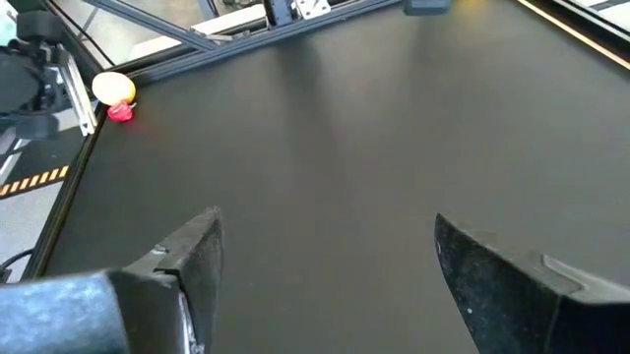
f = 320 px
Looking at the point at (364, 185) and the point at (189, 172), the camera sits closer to the point at (364, 185).
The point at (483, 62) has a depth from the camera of 419 millimetres.
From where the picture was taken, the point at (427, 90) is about 410 millimetres away.
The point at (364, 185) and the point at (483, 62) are 246 millimetres apart.
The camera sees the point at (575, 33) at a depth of 411 millimetres.
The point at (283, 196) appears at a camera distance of 358 millimetres.
